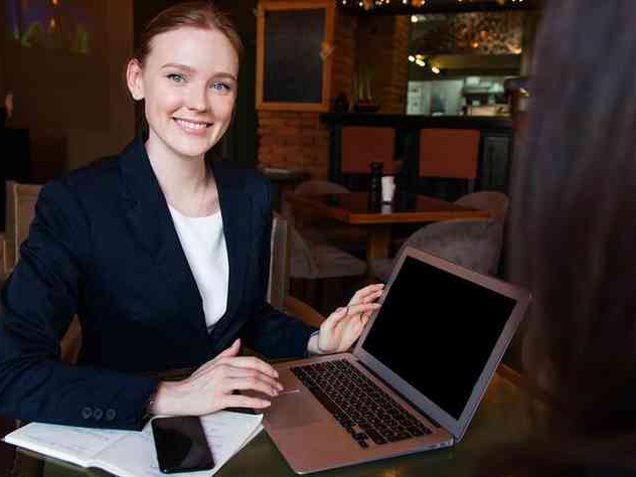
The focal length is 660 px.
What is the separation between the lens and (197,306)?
1.34 meters

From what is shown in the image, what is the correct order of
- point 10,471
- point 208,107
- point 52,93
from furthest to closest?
1. point 52,93
2. point 208,107
3. point 10,471

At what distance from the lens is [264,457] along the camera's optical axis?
2.90 ft

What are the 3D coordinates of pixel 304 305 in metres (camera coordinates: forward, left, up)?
(2.68, 0.05, -0.27)

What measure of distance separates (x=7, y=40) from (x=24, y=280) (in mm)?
5912

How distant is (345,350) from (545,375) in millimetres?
885

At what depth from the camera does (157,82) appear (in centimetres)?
134

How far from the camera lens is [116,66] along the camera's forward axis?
668 centimetres

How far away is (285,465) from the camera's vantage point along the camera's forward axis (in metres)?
0.87

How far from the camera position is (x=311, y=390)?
1.09 metres

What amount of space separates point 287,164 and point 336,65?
1076 millimetres

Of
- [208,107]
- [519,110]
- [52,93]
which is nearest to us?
[519,110]

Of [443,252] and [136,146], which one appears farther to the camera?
[443,252]

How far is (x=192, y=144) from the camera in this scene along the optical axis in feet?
4.47

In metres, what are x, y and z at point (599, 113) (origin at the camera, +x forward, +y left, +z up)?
(0.33, -0.14, 0.06)

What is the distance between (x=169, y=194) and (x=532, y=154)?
113 cm

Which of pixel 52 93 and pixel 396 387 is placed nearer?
pixel 396 387

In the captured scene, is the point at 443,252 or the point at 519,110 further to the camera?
the point at 443,252

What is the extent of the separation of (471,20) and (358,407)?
8.48 meters

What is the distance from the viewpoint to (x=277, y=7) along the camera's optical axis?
638cm

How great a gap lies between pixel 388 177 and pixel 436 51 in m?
5.88

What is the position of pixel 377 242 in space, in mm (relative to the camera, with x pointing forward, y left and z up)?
(3801, -344, -20)

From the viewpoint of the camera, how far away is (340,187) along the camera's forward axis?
186 inches
